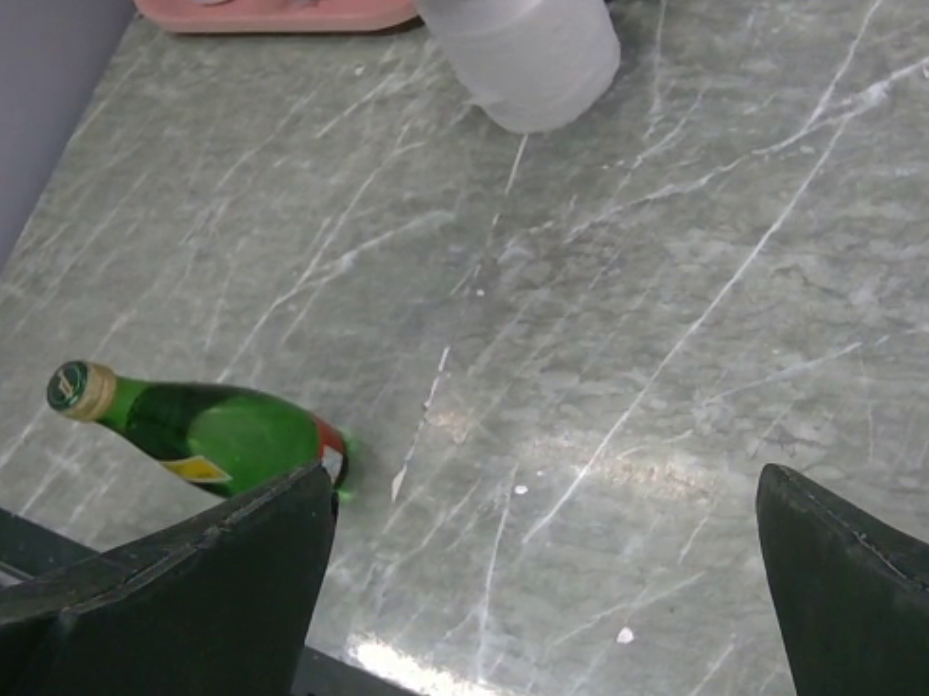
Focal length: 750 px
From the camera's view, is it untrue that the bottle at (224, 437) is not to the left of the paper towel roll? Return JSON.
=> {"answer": "yes"}
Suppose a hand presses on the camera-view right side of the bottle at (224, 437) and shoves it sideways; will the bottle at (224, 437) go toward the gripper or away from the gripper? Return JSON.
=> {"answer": "away from the gripper"}
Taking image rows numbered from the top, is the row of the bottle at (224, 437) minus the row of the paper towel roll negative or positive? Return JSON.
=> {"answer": "positive"}
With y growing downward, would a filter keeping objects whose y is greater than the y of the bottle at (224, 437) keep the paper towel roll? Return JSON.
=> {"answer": "no"}
